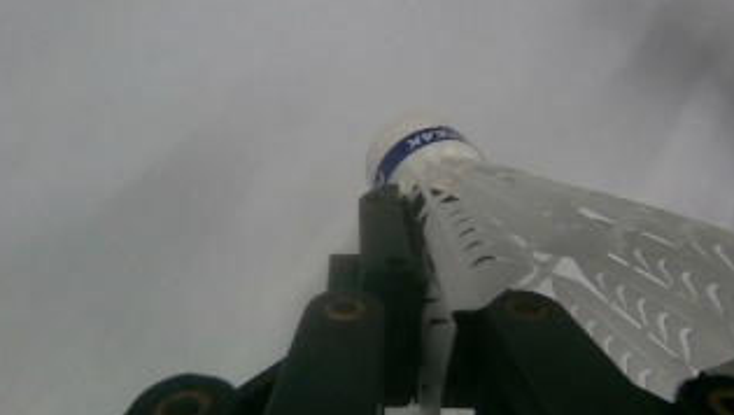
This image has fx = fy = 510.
- As seen in the photo, which lies farther from the camera: pixel (x=464, y=278) or pixel (x=322, y=136)?
- Pixel (x=322, y=136), it's more distant.
- I'd like the distance from the camera to pixel (x=206, y=15).
- That's 7.7 inches.
- How far would I have to move to get from pixel (x=173, y=278) to pixel (x=87, y=117) in a straight line?
- Roughly 2.5 inches in a straight line.
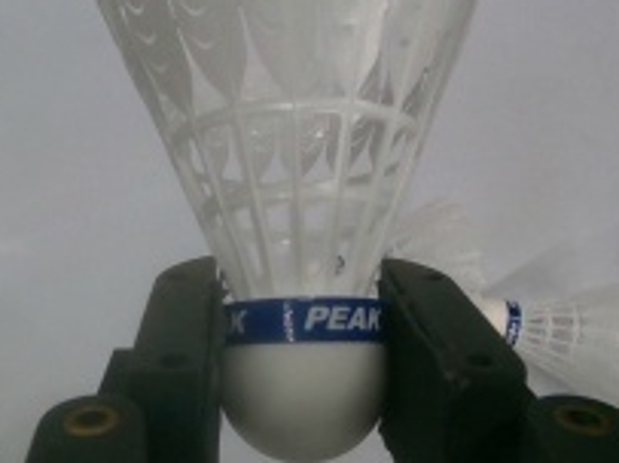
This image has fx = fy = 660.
- I'd like the distance from the camera to pixel (x=32, y=123).
- That's 11.8 inches.
- How far would I have to move to get from pixel (x=324, y=187) to pixel (x=153, y=53) in a straight line?
- Roughly 1.1 inches in a straight line.
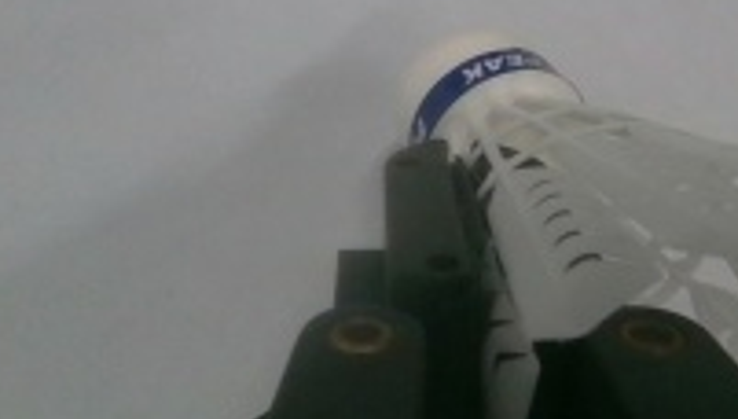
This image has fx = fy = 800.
- I'd like the distance from the camera to pixel (x=526, y=222).
- That's 3.7 inches.
- How far would I have to move to get from pixel (x=574, y=215) to pixel (x=200, y=163) in a straight line?
- Roughly 2.7 inches in a straight line.
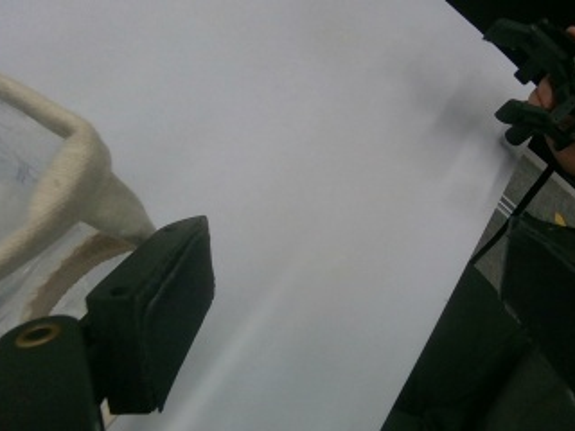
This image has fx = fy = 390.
- I'd like the distance from the camera to pixel (x=376, y=268).
- That's 13.2 inches.
- How far would I have to move to get from pixel (x=295, y=31) to pixel (x=414, y=31) in a straight line?
- Roughly 7.1 inches in a straight line.
